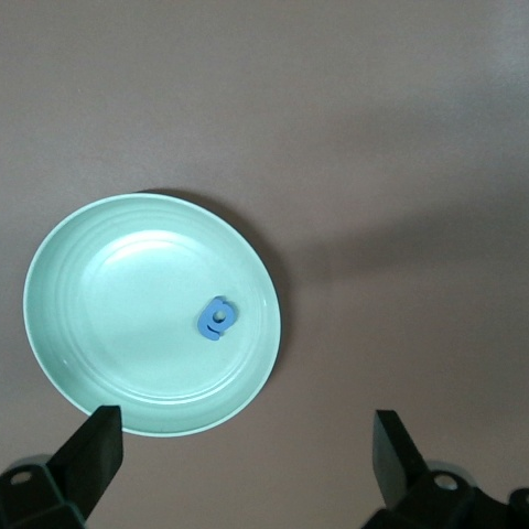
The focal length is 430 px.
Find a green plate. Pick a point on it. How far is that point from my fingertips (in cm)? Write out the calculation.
Where the fingertips would meet: pixel (248, 430), depth ≈ 16.4 cm
Green plate: pixel (123, 278), depth ≈ 34.3 cm
Ahead = object depth - fingertip depth = 34.3 - 16.4 = 17.9 cm
Right of the fingertips ≈ -11.2 cm
Down from the fingertips ≈ -5.5 cm
Distance = √(ahead² + right² + down²) = √(17.9² + (-11.2)² + (-5.5)²) = 21.8 cm
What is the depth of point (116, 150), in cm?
32.3
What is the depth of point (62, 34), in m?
0.30
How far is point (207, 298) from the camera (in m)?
0.34
